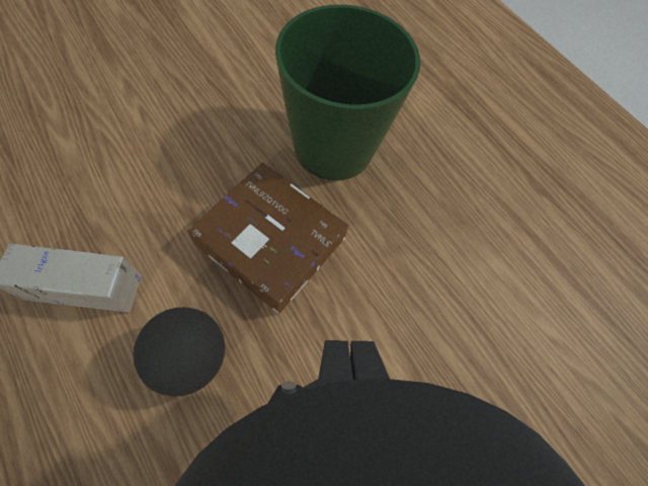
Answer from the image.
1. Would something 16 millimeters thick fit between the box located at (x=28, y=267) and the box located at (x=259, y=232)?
Yes.
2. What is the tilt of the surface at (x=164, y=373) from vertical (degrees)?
53
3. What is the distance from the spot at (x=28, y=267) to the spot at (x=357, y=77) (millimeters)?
219
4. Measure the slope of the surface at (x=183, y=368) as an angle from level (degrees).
37
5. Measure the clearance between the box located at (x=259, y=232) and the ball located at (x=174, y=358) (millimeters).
27
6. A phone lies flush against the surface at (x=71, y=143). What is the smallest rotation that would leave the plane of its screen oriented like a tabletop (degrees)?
0
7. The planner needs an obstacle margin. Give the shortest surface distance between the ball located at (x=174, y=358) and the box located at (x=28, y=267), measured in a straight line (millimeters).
22
